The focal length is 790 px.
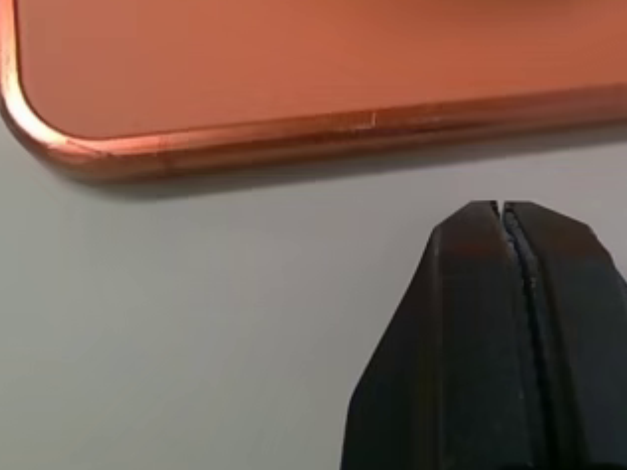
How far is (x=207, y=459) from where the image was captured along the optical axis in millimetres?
103

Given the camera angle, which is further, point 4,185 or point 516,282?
point 4,185

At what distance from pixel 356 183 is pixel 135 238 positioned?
3.0 centimetres

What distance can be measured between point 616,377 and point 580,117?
5.7cm

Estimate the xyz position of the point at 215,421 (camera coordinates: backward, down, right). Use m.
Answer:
(-0.103, 0.023, -0.012)

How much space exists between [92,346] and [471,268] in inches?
2.14

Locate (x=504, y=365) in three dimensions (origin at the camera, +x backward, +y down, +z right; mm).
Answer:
(-63, 11, 16)

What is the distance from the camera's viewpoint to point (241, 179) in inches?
4.29

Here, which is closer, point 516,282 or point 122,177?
point 516,282

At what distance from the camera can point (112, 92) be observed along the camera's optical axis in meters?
0.107

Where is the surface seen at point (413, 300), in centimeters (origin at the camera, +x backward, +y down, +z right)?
(-7.3, 0.6, 0.9)

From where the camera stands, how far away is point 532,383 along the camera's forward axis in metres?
0.063

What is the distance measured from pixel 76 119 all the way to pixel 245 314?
0.034 metres

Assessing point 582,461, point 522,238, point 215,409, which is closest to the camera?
point 582,461

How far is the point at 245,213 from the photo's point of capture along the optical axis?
0.354ft

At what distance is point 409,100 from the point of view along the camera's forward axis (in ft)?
0.349

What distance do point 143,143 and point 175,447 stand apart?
0.039 m

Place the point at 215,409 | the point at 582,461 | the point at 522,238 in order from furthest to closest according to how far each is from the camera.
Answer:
the point at 215,409 → the point at 522,238 → the point at 582,461

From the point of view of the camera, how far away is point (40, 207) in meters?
0.108

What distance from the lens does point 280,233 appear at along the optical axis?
0.107 metres

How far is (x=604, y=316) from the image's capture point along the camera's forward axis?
0.066 meters

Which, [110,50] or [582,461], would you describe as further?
[110,50]

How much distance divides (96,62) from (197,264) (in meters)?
0.030
